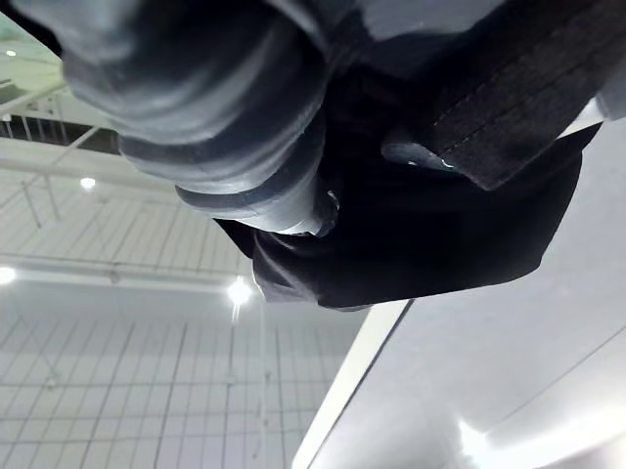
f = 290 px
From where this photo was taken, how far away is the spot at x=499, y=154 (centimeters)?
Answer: 6.8
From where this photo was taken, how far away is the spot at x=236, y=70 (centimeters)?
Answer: 4.5
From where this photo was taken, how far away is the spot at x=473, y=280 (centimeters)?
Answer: 11.6
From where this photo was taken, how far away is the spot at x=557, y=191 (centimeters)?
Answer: 11.8
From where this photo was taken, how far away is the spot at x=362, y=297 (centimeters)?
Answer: 11.1
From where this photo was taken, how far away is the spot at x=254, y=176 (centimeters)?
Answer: 6.1
